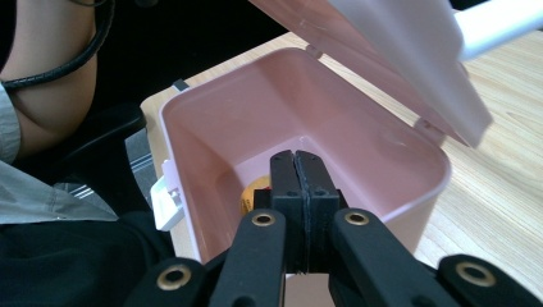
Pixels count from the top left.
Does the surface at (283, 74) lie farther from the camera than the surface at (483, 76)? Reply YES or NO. NO.
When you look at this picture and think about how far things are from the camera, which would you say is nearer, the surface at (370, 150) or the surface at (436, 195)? The surface at (436, 195).
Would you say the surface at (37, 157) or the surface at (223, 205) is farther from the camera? The surface at (37, 157).
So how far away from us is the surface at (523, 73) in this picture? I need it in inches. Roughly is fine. 14 inches.
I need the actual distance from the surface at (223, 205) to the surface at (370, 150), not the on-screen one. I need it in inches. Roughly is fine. 7 inches.
